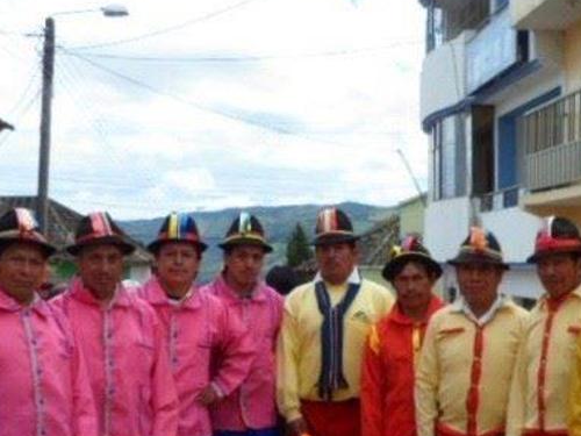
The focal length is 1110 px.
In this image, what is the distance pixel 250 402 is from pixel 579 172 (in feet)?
34.0

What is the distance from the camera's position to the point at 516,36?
62.7 feet

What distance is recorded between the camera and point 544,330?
482cm

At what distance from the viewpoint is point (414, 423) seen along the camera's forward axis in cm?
538

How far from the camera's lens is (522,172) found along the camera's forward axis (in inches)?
848

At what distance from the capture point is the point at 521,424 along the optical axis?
189 inches

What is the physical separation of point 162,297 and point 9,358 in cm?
109

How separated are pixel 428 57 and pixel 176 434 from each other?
21.9 m

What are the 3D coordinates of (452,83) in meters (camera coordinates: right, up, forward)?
(3.53, 2.91, 24.42)

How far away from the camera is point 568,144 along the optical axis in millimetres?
15527

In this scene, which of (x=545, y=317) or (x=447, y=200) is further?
(x=447, y=200)

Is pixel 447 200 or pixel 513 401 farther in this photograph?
pixel 447 200

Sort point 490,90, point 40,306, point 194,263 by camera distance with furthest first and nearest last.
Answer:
point 490,90, point 194,263, point 40,306

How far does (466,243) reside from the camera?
5230 mm

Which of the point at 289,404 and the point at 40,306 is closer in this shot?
the point at 40,306

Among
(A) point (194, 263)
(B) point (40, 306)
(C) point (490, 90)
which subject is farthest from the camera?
(C) point (490, 90)

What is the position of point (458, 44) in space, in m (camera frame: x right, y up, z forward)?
(3.60, 3.68, 24.12)

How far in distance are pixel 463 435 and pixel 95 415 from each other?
1674mm

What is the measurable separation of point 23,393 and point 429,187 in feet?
75.4

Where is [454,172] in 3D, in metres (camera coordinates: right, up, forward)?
(3.62, 0.99, 24.50)

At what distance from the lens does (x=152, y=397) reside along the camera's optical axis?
5.19 m

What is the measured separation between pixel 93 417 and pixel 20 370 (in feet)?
1.39

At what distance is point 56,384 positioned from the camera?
4.65 meters
